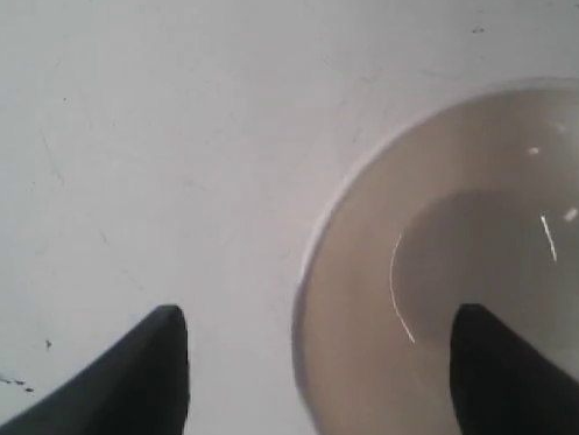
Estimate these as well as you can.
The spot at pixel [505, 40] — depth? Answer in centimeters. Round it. Its depth is about 18 cm.
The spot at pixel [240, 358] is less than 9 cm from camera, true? no
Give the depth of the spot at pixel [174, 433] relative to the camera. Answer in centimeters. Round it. Maybe 11 cm.
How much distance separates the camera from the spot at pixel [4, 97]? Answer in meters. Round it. Around 0.18 m.
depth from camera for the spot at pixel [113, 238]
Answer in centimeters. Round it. The depth is 19 cm.
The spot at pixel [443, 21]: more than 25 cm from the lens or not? no
